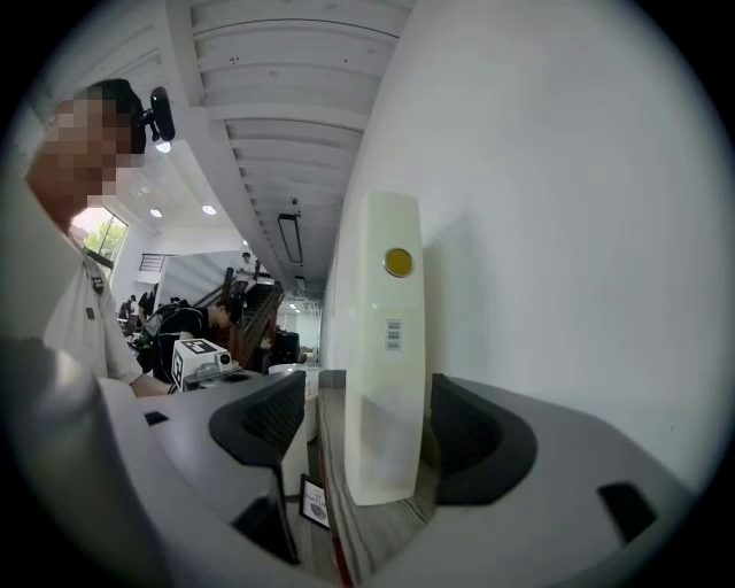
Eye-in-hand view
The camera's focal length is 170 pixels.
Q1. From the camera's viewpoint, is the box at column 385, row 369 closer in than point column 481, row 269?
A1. yes

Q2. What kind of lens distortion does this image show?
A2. Wide-angle fisheye distortion with dark corners.

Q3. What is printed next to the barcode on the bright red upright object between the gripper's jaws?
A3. The upright object is pale cream or off-white, not bright red, and no clear printing can be read beside its barcode.

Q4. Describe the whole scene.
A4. A gripper with black pads is positioned around a tall, pale object beside a plain white wall. On the left, a person in a light shirt with a blurred face stands near another person in dark clothing who is leaning over. Behind them is a bright indoor space with a staircase, ceiling lights and a window.

